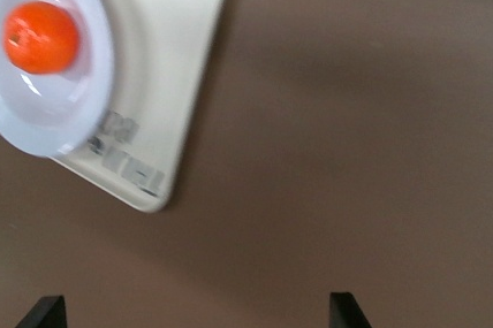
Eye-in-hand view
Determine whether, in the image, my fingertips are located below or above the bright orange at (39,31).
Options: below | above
below
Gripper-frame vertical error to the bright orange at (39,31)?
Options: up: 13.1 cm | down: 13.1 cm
up: 13.1 cm
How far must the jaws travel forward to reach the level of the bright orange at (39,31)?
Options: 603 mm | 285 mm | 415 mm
285 mm
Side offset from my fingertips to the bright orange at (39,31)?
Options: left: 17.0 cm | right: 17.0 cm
left: 17.0 cm
